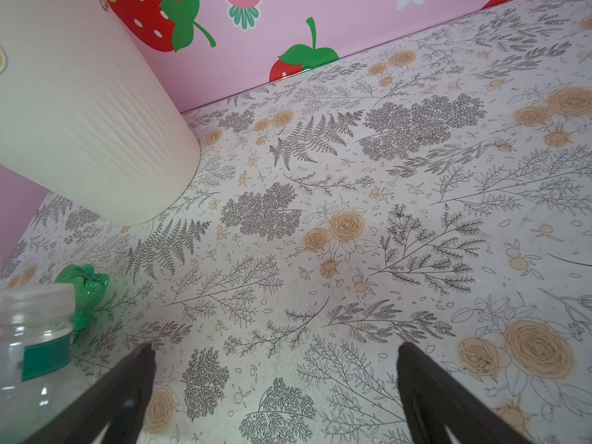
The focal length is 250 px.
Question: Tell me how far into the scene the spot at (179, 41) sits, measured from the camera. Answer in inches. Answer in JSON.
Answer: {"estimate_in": 18.7}

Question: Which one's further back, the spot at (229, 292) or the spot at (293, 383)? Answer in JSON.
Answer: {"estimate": "spot at (229, 292)"}

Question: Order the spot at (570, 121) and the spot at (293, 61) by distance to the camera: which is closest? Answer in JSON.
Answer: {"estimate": "spot at (570, 121)"}

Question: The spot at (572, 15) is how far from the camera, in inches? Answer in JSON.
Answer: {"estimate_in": 14.3}

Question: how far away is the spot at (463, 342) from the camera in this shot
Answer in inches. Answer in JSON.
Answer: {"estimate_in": 8.9}

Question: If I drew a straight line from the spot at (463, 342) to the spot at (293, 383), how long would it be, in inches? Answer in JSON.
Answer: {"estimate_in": 6.1}

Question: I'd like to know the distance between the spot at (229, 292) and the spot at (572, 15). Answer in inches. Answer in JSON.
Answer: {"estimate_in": 22.5}

